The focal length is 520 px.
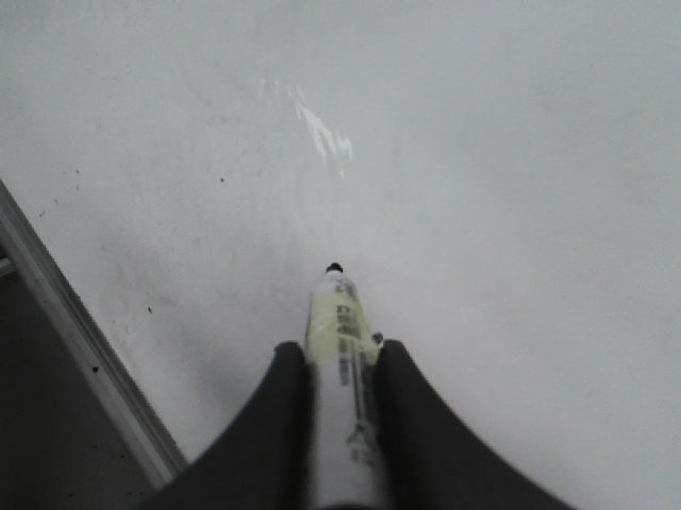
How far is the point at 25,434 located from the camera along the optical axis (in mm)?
1053

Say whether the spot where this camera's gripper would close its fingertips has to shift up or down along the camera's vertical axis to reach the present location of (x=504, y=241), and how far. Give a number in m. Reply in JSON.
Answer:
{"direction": "up", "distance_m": 0.032}

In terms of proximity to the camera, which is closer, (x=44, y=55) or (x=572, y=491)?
(x=572, y=491)

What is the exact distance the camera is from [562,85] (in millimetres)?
162

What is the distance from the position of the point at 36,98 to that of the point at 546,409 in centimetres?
27.8

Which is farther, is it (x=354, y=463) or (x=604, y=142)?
(x=604, y=142)

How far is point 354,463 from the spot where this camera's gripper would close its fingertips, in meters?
0.041

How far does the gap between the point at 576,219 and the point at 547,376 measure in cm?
4.8

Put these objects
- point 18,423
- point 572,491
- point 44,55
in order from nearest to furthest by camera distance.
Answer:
point 572,491 < point 44,55 < point 18,423

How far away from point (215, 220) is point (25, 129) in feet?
0.450

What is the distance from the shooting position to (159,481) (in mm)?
218

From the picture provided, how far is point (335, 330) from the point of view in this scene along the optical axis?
4.54 inches

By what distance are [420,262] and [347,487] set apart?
111 mm

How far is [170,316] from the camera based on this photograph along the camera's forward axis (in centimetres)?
22.5

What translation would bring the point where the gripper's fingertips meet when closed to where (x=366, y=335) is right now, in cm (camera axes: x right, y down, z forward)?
(0.4, -1.1, 0.1)

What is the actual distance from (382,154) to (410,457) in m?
0.129

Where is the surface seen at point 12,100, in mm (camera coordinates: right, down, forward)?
(-178, -77, 281)

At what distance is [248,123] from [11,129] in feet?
0.509

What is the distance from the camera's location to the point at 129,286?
0.774 feet

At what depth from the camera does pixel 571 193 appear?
0.520ft

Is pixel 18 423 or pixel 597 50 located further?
pixel 18 423

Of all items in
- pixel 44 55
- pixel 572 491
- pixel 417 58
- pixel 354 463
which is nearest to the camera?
pixel 354 463

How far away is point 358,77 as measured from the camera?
7.56 inches

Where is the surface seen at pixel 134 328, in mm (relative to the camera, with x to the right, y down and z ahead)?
(-94, 38, 234)

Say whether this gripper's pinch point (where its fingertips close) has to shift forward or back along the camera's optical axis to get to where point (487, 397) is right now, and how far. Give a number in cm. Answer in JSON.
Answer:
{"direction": "forward", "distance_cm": 4.9}

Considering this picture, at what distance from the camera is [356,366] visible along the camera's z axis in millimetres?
101

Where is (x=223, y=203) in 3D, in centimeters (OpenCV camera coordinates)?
(-5.0, -1.7, 21.5)
